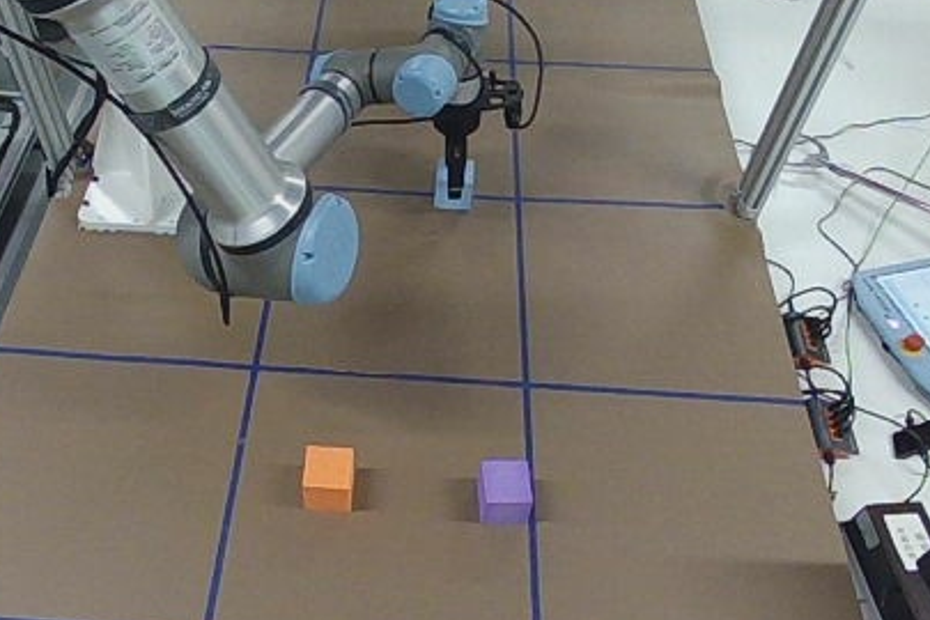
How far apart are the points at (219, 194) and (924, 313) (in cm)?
123.1
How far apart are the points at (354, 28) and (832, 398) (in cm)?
116.3
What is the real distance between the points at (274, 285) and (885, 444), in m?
0.993
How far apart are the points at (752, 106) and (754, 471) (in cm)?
97.0
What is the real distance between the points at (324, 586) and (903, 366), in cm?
100.8
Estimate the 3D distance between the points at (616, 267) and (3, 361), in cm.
96.0
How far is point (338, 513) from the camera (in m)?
1.113
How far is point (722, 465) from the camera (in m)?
1.155
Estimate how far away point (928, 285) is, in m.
1.451
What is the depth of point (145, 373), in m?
1.239
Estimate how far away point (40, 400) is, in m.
1.208
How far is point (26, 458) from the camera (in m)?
1.157
